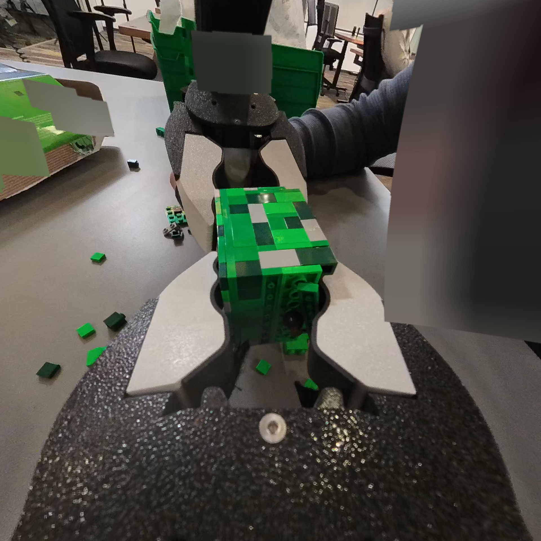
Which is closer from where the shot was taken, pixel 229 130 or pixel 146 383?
pixel 146 383

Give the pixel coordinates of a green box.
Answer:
[38,137]

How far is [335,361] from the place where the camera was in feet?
0.222

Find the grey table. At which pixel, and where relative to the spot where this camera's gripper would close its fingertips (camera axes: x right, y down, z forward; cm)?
(58, 222), offset (-20.6, -3.7, 7.6)

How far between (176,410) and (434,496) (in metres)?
0.060

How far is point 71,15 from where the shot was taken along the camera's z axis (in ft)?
4.175

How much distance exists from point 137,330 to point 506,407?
0.822 ft

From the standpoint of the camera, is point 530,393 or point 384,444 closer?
point 384,444

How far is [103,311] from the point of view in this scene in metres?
0.169

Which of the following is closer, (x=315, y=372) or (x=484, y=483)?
(x=484, y=483)

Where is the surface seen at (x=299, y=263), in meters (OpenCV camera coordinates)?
(0.012, -0.003, 0.090)

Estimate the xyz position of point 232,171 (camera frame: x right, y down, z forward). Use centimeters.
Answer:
(-3.4, -8.9, 20.4)

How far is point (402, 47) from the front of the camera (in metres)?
1.676

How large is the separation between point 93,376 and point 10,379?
0.130 meters

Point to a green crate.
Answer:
(295, 76)

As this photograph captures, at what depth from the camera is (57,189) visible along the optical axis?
9.90 inches

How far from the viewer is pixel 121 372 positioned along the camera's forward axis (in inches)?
2.53

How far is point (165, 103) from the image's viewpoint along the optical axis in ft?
1.604

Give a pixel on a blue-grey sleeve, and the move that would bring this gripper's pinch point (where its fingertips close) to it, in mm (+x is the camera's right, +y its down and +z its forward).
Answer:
[351, 134], offset (114, -182, 176)

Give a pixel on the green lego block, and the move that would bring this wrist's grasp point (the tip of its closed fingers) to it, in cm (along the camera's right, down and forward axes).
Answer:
[272,248], offset (0.0, 0.0, -5.1)

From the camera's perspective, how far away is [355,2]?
4.067m

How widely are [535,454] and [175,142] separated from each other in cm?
31.8
